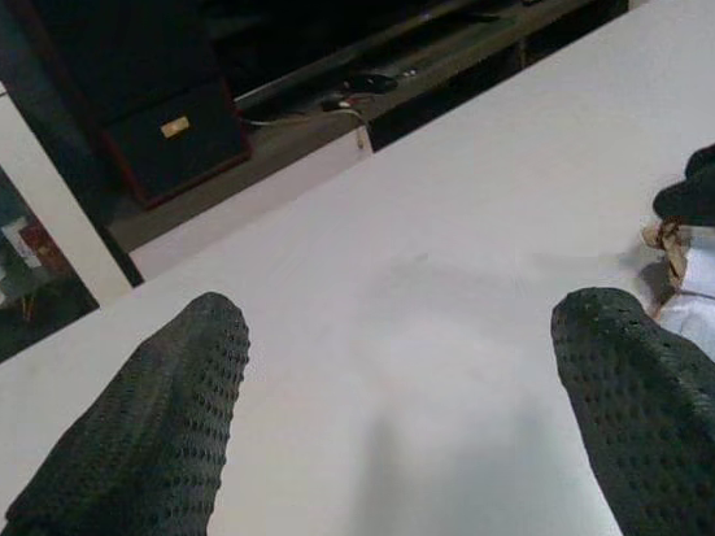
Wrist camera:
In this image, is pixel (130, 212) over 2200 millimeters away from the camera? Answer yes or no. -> no
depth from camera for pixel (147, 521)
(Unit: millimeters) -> 60 millimeters
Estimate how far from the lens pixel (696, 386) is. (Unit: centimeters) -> 6.7 centimeters
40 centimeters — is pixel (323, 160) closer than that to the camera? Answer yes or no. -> no
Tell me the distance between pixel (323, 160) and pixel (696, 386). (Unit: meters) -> 1.015 meters
